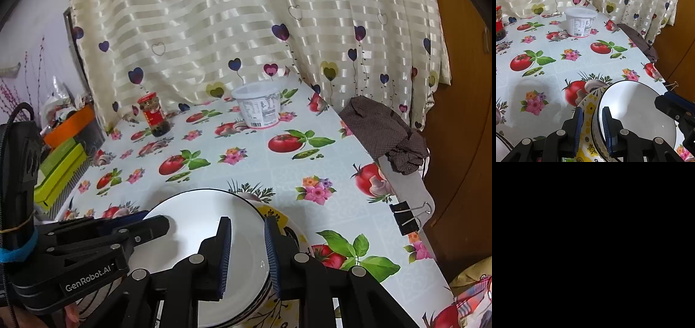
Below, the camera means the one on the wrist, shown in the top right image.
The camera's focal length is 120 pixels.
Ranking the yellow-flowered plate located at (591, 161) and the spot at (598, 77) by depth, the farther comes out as the spot at (598, 77).
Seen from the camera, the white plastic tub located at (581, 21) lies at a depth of 33 centimetres.
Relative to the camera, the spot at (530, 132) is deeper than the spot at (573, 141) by 9 centimetres.
